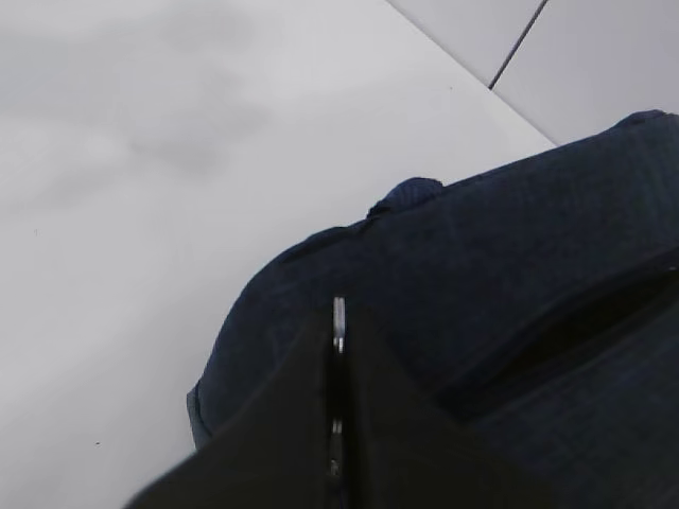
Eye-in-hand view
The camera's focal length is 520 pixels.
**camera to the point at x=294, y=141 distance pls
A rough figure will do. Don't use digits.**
Forty-three centimetres

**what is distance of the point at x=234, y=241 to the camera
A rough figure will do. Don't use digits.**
Thirty-six centimetres

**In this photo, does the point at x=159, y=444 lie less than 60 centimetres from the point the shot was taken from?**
Yes

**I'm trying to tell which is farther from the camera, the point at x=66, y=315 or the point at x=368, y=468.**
The point at x=66, y=315

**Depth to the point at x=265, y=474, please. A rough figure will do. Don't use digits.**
Six centimetres

